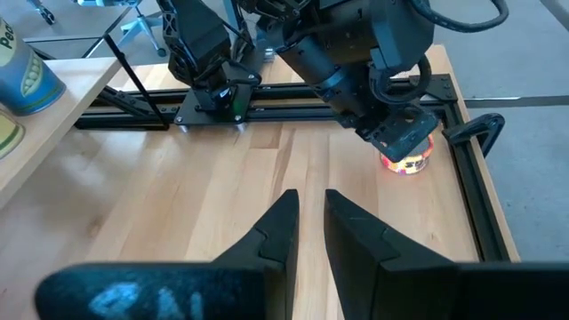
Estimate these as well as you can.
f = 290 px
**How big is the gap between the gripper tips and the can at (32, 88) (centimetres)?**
Approx. 39.6cm

